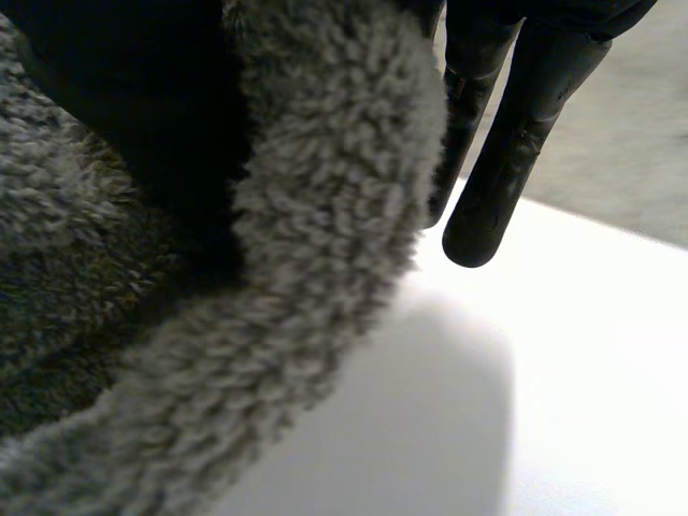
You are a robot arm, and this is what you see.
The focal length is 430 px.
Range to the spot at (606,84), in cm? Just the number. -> 43.5
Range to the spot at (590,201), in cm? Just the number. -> 47.5
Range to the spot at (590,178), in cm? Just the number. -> 46.8
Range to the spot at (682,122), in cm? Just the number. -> 41.9
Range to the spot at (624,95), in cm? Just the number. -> 43.2
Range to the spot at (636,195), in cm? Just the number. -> 45.4
